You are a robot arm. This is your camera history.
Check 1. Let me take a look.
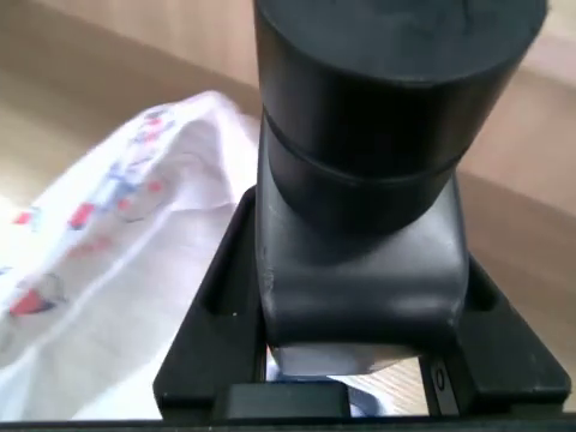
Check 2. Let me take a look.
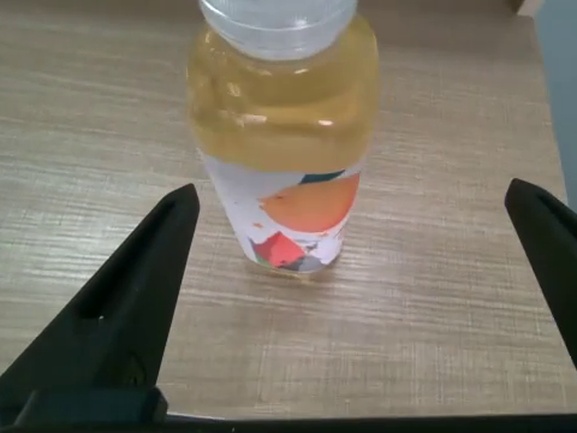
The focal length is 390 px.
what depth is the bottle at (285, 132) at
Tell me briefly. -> That's 4.7 inches.
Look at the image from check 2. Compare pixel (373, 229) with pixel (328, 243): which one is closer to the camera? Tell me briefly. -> Pixel (328, 243), it seems.
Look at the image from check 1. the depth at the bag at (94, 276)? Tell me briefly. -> It's about 14.9 inches away.
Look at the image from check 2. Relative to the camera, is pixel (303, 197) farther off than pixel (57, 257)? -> No
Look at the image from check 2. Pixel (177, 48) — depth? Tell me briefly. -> Pixel (177, 48) sits about 12.9 inches away.
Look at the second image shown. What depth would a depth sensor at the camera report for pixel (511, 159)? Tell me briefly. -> Approximately 11.4 inches.
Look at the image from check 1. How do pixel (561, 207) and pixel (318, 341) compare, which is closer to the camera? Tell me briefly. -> Closer: pixel (318, 341)
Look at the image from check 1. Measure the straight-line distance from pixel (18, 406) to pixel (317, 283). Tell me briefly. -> The distance is about 14.3 inches.
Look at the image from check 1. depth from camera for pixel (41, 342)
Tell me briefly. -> It's roughly 13.6 inches from the lens.
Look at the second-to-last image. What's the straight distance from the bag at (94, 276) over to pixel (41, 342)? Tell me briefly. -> Close to 2.7 inches.
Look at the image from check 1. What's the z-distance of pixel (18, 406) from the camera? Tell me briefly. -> Roughly 12.6 inches.
